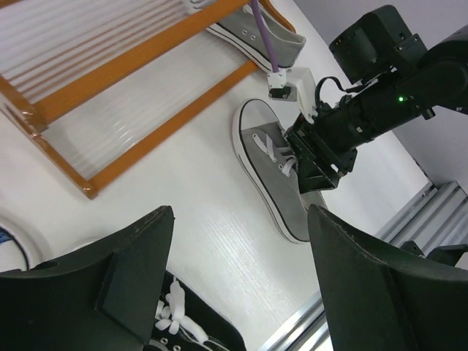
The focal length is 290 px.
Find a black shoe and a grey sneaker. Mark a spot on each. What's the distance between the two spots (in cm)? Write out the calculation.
Black shoe: at (187, 325), depth ≈ 30.3 cm
Grey sneaker: at (264, 153), depth ≈ 44.1 cm
Offset across the image ≈ 21.7 cm
Depth offset = 44.1 - 30.3 = 13.8 cm
Total distance = √(offset across the image² + depth offset²) = √(21.7² + 13.8²) = 25.7 cm
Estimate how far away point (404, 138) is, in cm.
66.6
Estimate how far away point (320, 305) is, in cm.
44.6
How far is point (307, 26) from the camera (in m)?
0.64
